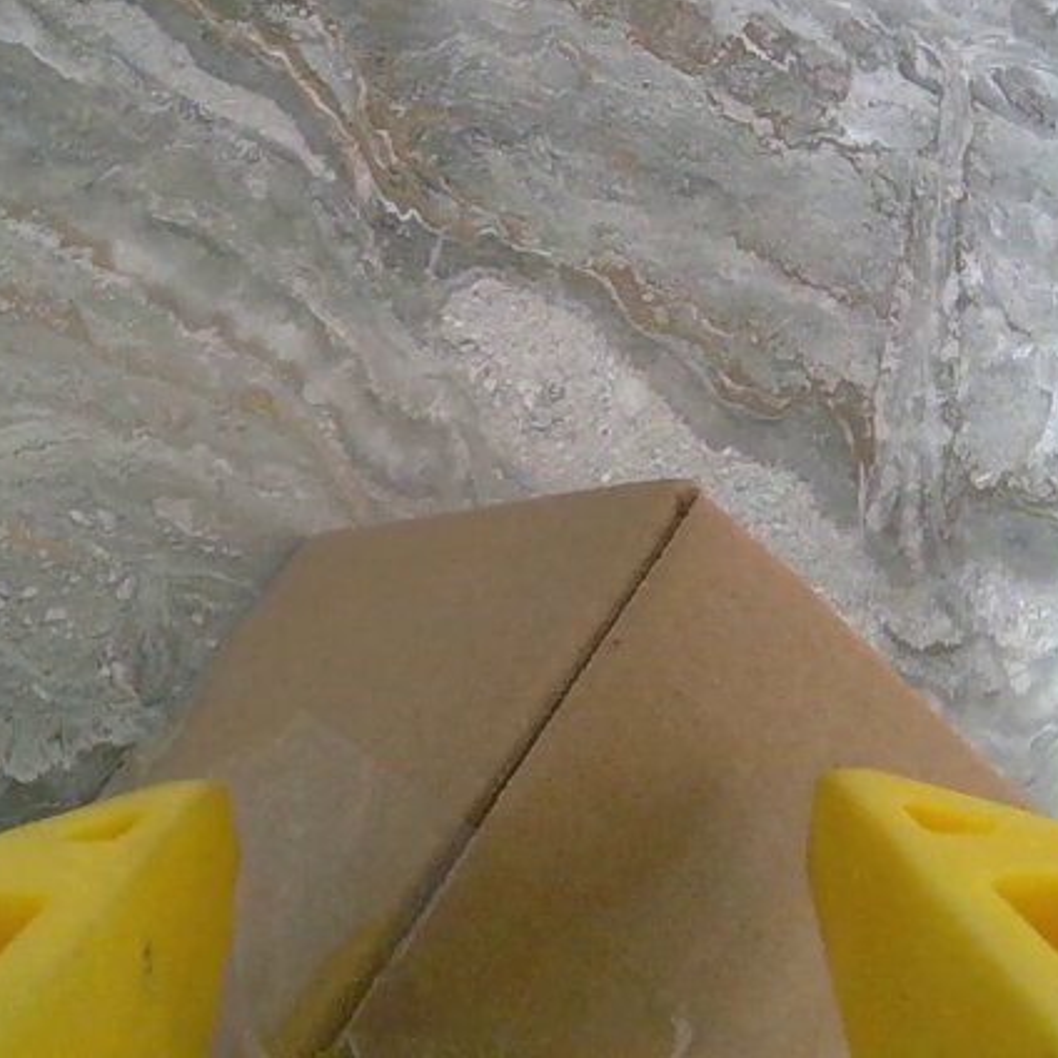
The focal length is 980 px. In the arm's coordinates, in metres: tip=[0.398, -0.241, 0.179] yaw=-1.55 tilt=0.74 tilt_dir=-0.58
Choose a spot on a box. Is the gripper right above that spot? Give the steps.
Box: at (455, 894)
Going straight down, the gripper lands at: (463, 805)
Gap right in the image ≈ -0.001 m
Gap up in the image ≈ -0.009 m
Image right, in the arm's axes = (cos(yaw), sin(yaw)) = (cos(-1.55), sin(-1.55)) = (0.021, -1.000)
Image up, in the arm's axes = (-sin(yaw), cos(yaw)) = (1.000, 0.021)
Move = gap right × image right + gap up × image up = -0.001 × (0.021, -1.000) + (-0.009) × (1.000, 0.021) = (-0.009, 0.001) m
Goal = tip + move = (0.398, -0.241) + (-0.009, 0.001) = (0.389, -0.240) m
Length of the move = √((-0.009)² + 0.001²) = 0.009 m
Lined up (within 0.02 m)? 0.009 < 0.02, so yes
